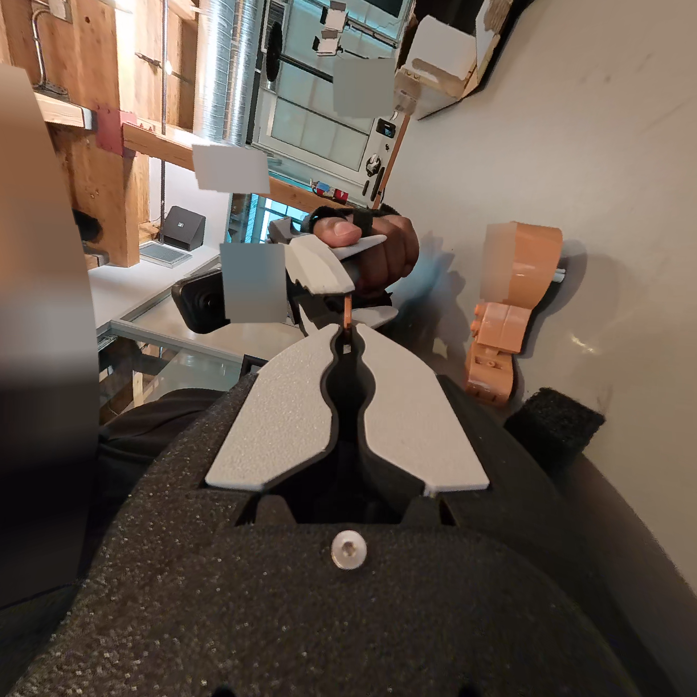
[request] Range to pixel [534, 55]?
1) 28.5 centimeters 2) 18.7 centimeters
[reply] 2
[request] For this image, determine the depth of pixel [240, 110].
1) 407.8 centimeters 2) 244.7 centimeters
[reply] 1
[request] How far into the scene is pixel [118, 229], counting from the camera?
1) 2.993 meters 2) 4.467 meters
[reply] 1
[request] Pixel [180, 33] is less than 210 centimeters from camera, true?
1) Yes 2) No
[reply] 2
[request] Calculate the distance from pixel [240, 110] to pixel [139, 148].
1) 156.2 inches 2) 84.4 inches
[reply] 2
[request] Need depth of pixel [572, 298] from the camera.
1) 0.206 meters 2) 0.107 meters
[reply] 2
